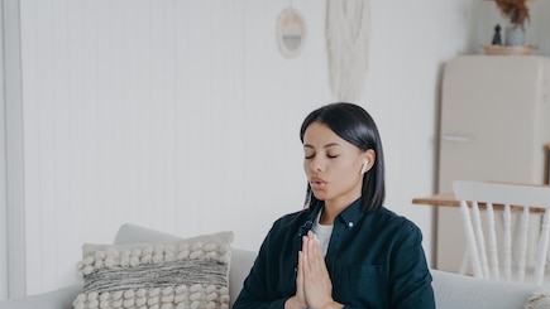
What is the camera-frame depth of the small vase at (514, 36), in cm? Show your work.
Opposite edges: (512, 23), (512, 46)
Actual size across the view ≈ 14.3 cm
Size in the image = 46 − 23 = 23 px
Focal length ≈ 1050 px
Distance = focal length × actual size ÷ size in the image = 1050 × 14.3 ÷ 23 = 652.8 cm
